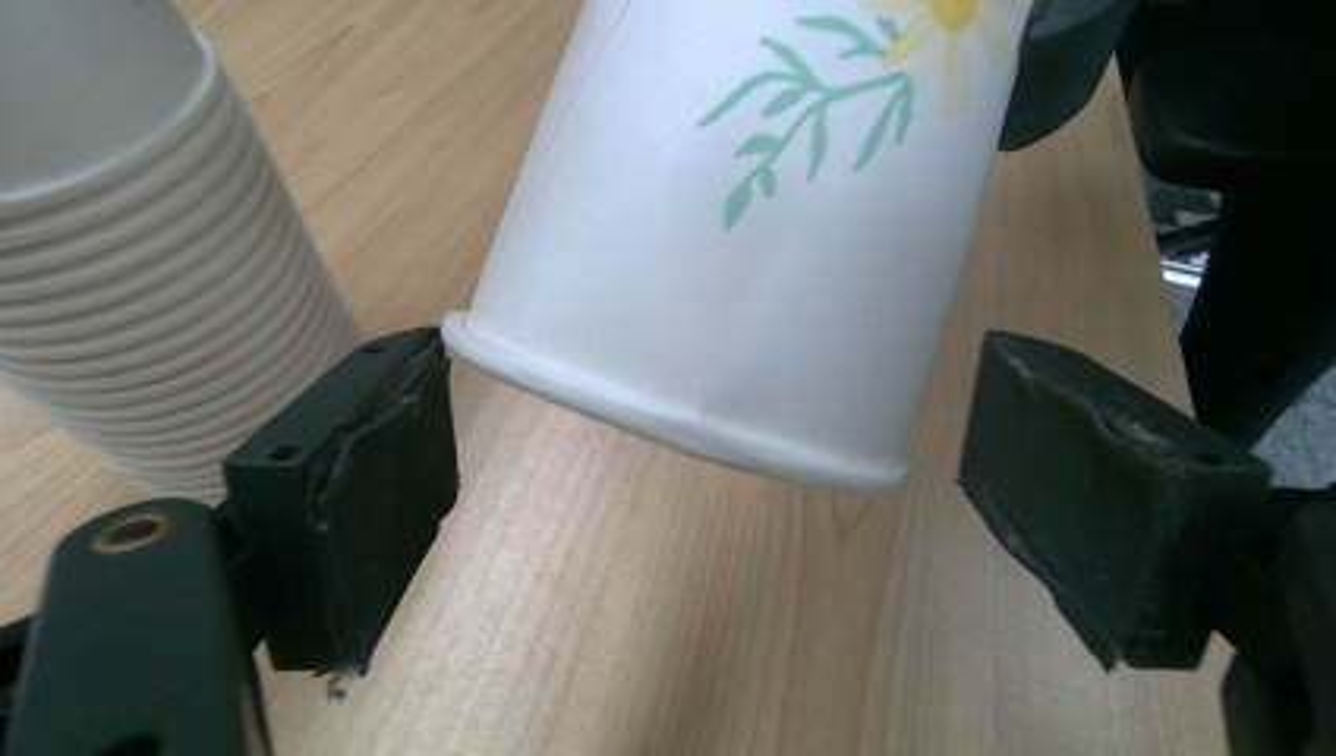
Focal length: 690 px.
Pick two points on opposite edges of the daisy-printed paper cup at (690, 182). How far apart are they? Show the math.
Physical size ≈ 6.1 cm
Endpoints: (534, 140), (963, 256)
Apparent size = √((963 − 534)² + (256 − 140)²) = 444 px
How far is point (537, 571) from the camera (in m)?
0.176
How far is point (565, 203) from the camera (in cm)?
9.0
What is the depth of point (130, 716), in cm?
4.8
